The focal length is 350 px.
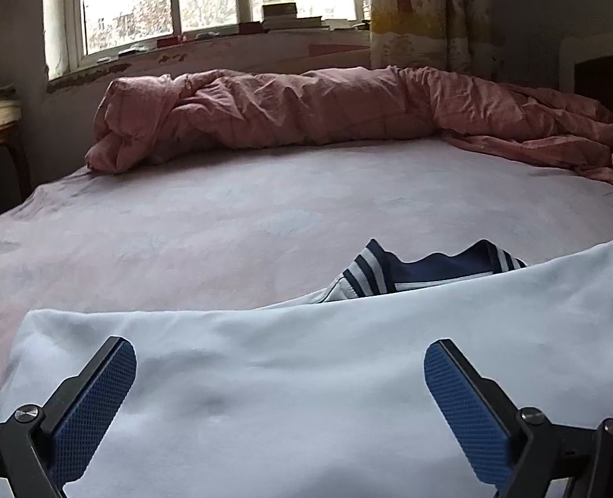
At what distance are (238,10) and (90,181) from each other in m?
0.92

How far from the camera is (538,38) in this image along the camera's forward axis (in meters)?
1.10

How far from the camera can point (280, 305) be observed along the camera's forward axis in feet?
0.85

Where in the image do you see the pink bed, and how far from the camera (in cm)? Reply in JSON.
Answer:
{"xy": [195, 226], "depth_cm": 41.4}

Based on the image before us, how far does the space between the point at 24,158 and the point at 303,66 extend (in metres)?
1.15

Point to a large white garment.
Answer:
(306,405)

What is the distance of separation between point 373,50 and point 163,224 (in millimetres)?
973

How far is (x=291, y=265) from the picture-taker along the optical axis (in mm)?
320

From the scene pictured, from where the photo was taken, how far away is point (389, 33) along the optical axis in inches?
38.02

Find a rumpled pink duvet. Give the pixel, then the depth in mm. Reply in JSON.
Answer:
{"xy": [362, 114], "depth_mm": 843}

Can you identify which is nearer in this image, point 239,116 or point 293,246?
point 293,246

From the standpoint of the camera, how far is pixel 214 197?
0.51m

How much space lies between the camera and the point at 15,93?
36.23 inches

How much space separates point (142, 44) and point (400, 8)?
3.165ft

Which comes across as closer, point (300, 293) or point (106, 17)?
point (300, 293)

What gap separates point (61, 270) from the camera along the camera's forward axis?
0.32 m

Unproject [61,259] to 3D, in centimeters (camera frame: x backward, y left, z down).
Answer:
(-34.4, 29.8, 1.4)

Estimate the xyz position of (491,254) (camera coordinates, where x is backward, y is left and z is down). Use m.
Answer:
(-0.295, -0.177, 0.006)

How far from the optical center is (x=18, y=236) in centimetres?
41.6

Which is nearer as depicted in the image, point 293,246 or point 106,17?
point 293,246
